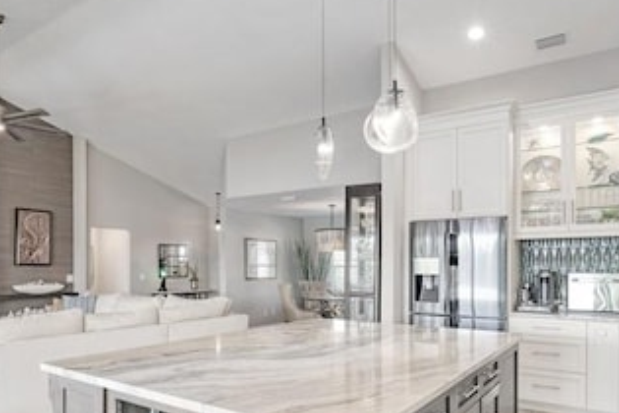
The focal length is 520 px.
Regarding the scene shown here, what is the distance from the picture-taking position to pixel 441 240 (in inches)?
204

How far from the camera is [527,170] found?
5317 millimetres

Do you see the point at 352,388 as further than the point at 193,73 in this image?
No

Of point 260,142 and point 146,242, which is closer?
point 260,142

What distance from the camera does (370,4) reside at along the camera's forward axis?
4814mm

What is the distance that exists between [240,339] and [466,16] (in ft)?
11.3

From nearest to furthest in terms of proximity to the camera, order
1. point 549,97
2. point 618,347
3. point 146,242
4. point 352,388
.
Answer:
point 352,388 < point 618,347 < point 549,97 < point 146,242

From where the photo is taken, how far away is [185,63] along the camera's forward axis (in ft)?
19.5

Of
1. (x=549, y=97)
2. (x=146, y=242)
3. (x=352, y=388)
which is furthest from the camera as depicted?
(x=146, y=242)

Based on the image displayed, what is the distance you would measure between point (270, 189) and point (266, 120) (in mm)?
974

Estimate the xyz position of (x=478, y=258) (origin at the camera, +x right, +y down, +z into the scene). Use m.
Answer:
(1.49, 0.51, 5.02)

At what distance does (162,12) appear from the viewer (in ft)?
16.7

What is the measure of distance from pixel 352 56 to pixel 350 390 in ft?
15.0

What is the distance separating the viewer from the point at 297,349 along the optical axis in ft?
8.05

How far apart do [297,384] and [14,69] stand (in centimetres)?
659

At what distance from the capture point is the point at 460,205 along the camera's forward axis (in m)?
5.16

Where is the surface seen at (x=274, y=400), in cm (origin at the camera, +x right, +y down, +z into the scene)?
(-11, 59, 152)

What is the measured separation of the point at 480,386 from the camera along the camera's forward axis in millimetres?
2416

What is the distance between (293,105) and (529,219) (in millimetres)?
3219

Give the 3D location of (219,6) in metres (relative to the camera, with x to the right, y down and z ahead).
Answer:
(-0.87, -1.80, 4.92)

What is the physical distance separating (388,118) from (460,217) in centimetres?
252

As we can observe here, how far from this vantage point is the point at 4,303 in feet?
22.9

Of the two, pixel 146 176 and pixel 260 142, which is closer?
pixel 260 142
